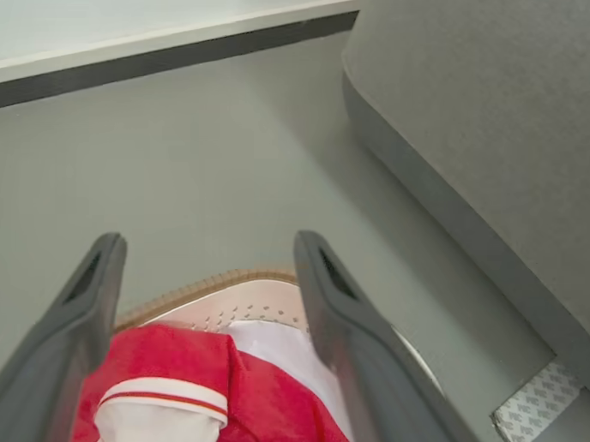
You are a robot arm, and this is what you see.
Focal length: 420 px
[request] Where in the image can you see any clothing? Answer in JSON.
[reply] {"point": [181, 365]}
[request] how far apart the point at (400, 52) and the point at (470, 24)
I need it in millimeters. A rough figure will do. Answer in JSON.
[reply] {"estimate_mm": 79}
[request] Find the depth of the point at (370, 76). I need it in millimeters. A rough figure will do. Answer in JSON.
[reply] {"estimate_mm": 515}
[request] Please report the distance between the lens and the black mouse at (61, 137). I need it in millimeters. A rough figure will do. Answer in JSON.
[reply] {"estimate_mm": null}
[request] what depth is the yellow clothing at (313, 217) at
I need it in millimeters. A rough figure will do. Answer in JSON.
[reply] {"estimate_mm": null}
